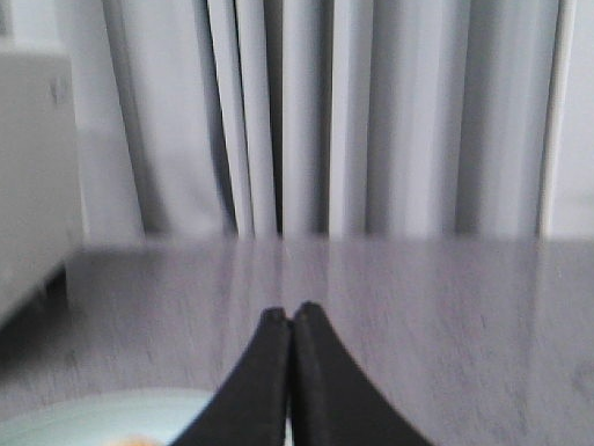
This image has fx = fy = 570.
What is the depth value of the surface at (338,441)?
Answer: 6.9 centimetres.
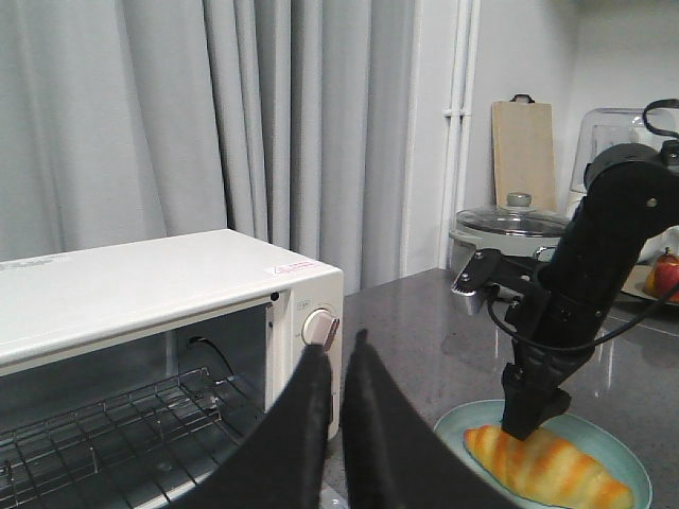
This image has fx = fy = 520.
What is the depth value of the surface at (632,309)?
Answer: 95.6 centimetres.
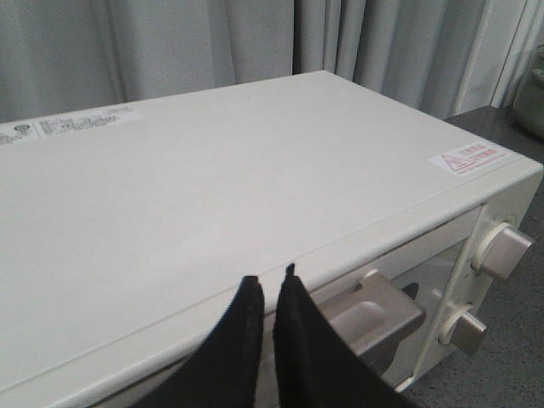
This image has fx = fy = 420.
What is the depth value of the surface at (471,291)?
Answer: 29.0 centimetres.
